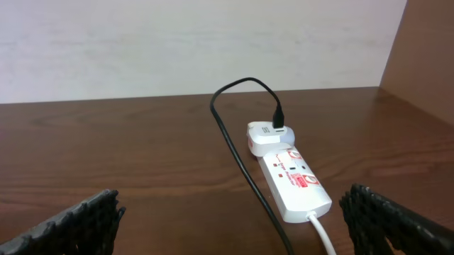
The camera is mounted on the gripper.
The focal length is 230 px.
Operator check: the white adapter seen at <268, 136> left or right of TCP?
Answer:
Right.
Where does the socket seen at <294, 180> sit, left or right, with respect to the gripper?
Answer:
Right.
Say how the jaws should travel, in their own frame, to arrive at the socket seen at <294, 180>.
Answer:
0.092 m right; 0.122 m down; 0.179 m forward.
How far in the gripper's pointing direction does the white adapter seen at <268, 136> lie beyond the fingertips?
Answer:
Roughly 0.254 m.
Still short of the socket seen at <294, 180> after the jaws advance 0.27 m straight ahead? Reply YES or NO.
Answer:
NO.
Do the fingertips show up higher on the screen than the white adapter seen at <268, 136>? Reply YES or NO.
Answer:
NO.
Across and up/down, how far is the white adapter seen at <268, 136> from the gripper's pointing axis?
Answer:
0.067 m right; 0.095 m down.
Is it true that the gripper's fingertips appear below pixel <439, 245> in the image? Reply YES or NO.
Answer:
NO.
